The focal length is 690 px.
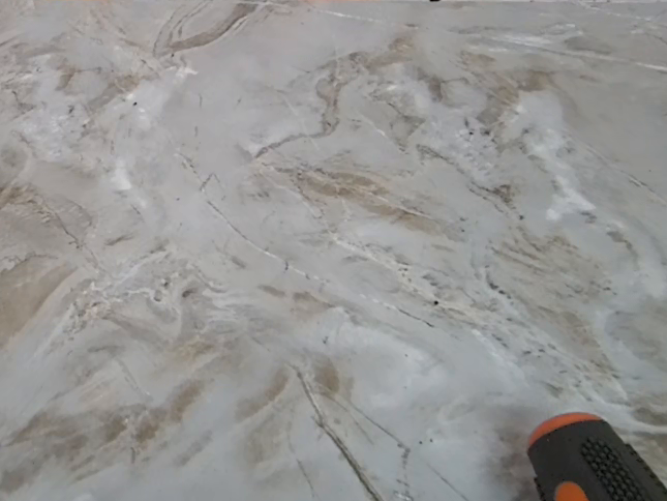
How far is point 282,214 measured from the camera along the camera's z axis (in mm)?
325

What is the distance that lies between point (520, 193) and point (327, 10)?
0.588 ft

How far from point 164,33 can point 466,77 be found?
173 mm

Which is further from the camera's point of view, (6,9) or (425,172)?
(6,9)

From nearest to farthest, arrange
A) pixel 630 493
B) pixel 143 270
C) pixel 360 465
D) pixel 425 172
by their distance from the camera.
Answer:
pixel 630 493
pixel 360 465
pixel 143 270
pixel 425 172

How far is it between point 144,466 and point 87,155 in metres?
0.158

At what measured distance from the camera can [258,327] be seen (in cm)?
27.6

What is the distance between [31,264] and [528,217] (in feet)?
0.713

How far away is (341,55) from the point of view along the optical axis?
0.434m

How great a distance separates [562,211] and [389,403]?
13.9 cm

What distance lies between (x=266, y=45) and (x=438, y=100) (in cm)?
10.0

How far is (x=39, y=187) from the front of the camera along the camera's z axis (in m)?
0.304

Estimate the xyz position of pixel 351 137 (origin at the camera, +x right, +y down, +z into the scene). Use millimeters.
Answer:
(6, -54, 376)

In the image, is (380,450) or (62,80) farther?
(62,80)

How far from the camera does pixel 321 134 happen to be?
374 millimetres

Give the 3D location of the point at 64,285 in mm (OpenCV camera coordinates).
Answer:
(-106, 15, 268)

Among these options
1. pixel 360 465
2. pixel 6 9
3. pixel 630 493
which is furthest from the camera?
pixel 6 9

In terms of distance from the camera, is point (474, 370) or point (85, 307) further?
point (474, 370)

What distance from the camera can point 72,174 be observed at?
1.033 feet

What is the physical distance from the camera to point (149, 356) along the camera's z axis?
0.834 feet

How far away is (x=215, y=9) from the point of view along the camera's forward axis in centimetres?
45.2

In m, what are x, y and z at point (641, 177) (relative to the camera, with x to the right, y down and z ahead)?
(0.131, -0.034, 0.392)

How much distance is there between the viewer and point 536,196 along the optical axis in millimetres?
368
